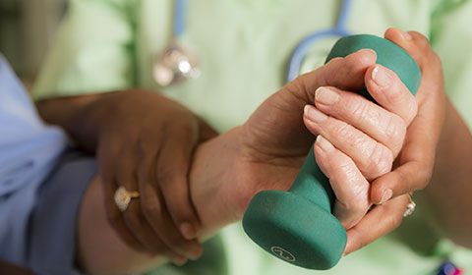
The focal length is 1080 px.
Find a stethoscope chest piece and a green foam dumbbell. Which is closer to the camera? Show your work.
Stethoscope chest piece: at (175, 65), depth ≈ 102.2 cm
Green foam dumbbell: at (312, 190), depth ≈ 70.8 cm
Depths: 70.8 < 102.2
Closer: green foam dumbbell
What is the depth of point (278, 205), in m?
0.69
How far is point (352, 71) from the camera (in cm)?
70.4
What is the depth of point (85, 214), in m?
1.05
